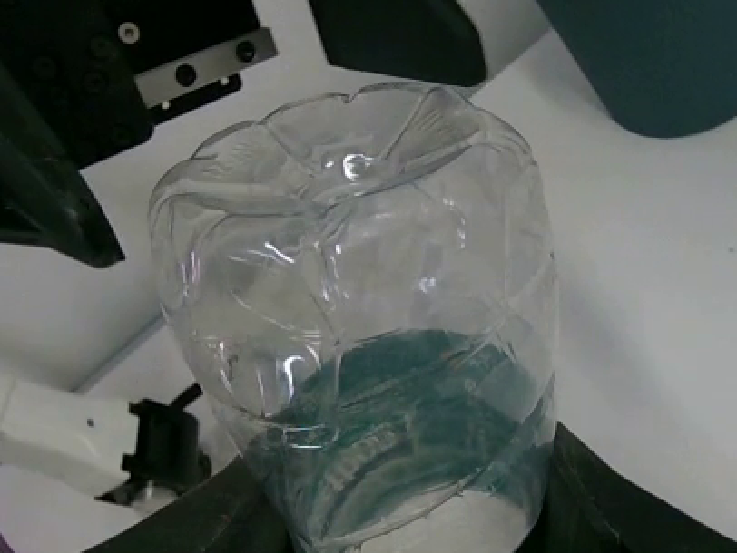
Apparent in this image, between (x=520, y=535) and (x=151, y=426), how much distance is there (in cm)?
51.8

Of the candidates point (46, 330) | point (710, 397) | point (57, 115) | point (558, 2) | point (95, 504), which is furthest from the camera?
point (46, 330)

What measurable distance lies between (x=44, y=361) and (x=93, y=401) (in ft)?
1.41

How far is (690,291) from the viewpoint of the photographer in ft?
1.73

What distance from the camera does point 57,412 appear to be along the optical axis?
532 millimetres

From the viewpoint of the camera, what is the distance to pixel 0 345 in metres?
0.90

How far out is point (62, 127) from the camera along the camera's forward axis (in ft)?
0.65

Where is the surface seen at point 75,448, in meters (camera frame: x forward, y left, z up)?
(0.532, 0.213, -0.126)

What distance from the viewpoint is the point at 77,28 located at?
0.20 meters

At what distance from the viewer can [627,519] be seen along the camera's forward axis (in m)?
0.09

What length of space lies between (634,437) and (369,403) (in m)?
0.46

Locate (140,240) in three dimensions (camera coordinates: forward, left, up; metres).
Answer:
(0.875, 0.267, 0.041)

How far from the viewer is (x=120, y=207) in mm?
841

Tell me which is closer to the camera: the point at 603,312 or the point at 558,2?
the point at 558,2

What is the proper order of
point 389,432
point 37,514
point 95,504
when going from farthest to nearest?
point 37,514 > point 95,504 > point 389,432

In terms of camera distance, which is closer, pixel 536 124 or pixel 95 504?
pixel 536 124

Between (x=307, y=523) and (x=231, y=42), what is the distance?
0.17m

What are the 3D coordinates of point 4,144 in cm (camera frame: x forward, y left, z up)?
(13.9, 6.7, 2.4)

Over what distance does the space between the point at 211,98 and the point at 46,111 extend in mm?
49

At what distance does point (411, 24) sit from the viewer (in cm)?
17.6

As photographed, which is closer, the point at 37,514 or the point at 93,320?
the point at 37,514

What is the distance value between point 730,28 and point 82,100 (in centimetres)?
47.9

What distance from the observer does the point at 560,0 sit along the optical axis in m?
0.51
